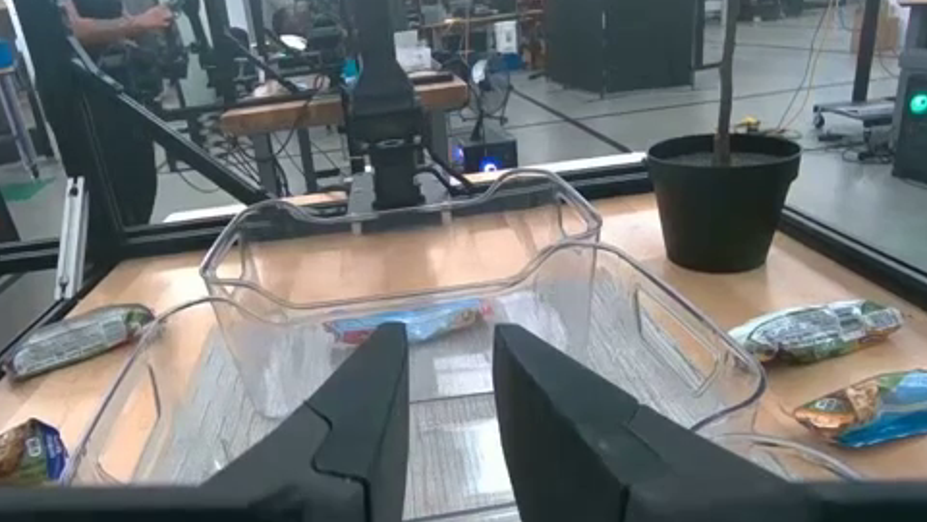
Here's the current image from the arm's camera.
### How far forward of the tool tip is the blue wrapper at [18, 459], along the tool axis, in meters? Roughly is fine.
Around 0.20 meters

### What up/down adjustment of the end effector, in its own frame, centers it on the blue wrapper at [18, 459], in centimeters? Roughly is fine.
Down by 18 centimeters

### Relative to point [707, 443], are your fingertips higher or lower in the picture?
Higher

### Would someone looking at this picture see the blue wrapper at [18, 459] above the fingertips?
No

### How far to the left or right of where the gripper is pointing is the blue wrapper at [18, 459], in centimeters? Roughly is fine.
Left by 24 centimeters

